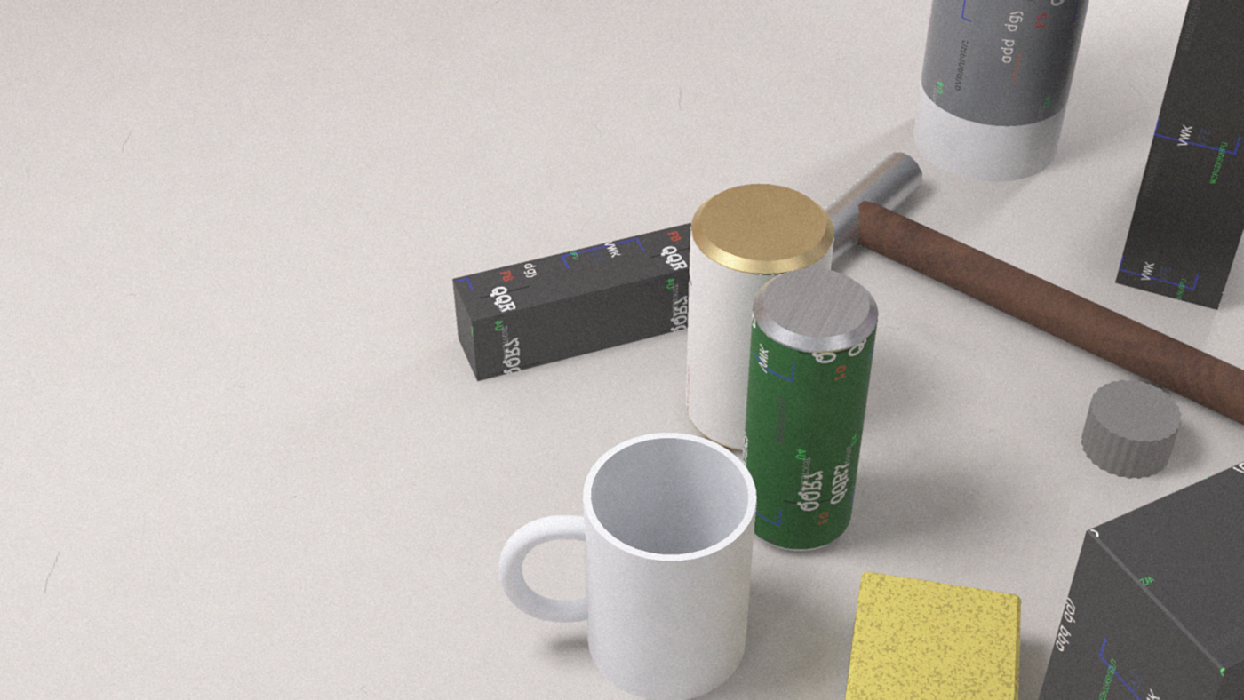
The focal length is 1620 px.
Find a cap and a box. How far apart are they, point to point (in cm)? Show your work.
Cap: at (1130, 429), depth ≈ 77.9 cm
Box: at (574, 302), depth ≈ 83.1 cm
Difference across the image ≈ 27.7 cm
Depth difference = 83.1 - 77.9 = 5.2 cm
Distance = sqrt(difference across the image^2 + depth difference^2) = sqrt(27.7^2 + 5.2^2) = 28.2 cm
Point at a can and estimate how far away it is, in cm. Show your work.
Position in the image: (807, 404)
Edge pixels: (747, 405), (864, 413)
Apparent size = sqrt((864 - 747)^2 + (413 - 405)^2) = 117 px
Actual size ≈ 5.1 cm
Distance from the camera = focal length * actual size / apparent size = 1620 * 5.1 / 117 = 70.6 cm
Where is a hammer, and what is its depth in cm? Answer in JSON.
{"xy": [1024, 290], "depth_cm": 85.9}
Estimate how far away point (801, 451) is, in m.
0.708
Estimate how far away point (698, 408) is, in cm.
80.0
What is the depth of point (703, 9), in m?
1.119
